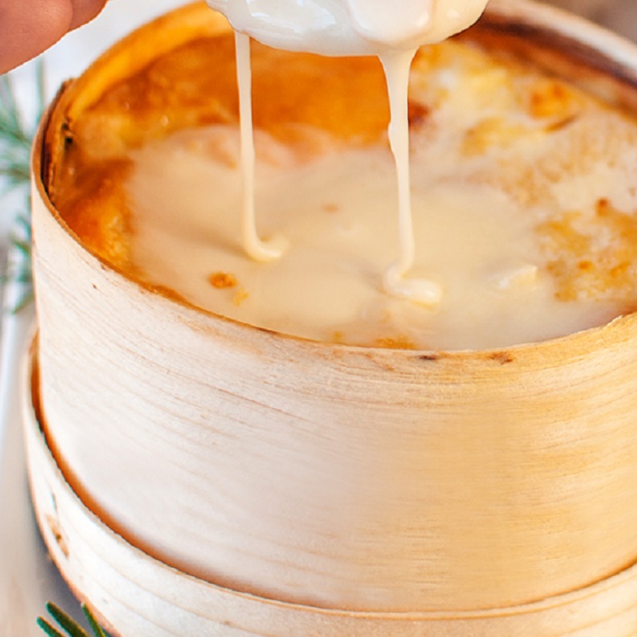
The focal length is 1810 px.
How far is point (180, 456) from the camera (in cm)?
28.6
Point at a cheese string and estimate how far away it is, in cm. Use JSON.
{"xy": [402, 172], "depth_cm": 29.8}
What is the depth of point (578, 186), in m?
0.33
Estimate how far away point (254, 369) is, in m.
0.27
